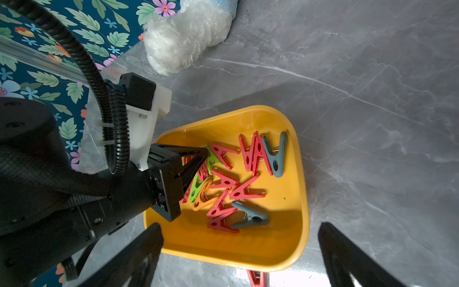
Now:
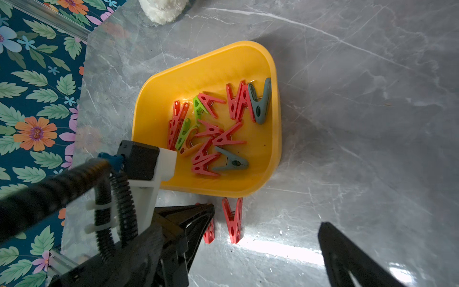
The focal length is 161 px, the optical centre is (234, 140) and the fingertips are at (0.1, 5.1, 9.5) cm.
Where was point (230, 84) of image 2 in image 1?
[242, 135]
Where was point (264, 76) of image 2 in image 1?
[279, 129]
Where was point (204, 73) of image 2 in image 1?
[215, 127]
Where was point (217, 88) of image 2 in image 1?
[229, 139]
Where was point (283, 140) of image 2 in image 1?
[307, 197]
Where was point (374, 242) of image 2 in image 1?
out of view
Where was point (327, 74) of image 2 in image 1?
[341, 127]
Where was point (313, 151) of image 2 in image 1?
[336, 206]
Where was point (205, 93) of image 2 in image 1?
[217, 143]
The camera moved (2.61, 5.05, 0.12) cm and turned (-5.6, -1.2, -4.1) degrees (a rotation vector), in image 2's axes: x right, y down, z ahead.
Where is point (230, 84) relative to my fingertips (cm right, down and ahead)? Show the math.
In image 1: (242, 135)
Lens distortion: small, but non-square pixels can throw off triangulation
Estimated depth: about 25.3 cm
Right of the camera: about -0.7 cm
Down from the camera: about -8.2 cm
From the fingertips = (right, down, depth) - fingertips = (-0.7, -8.2, 25.3) - (0.1, 5.1, 9.5) = (-0.8, -13.3, 15.8) cm
If I closed now, would that point be between the fingertips? no
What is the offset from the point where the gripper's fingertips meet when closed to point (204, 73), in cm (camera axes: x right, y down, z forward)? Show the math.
In image 1: (215, 127)
Lens distortion: small, but non-square pixels can throw off triangulation
Estimated depth: about 24.0 cm
Right of the camera: about -4.6 cm
Down from the camera: about -9.3 cm
From the fingertips = (right, down, depth) - fingertips = (-4.6, -9.3, 24.0) - (0.1, 5.1, 9.5) = (-4.7, -14.4, 14.5) cm
If I closed now, would that point be between the fingertips? no
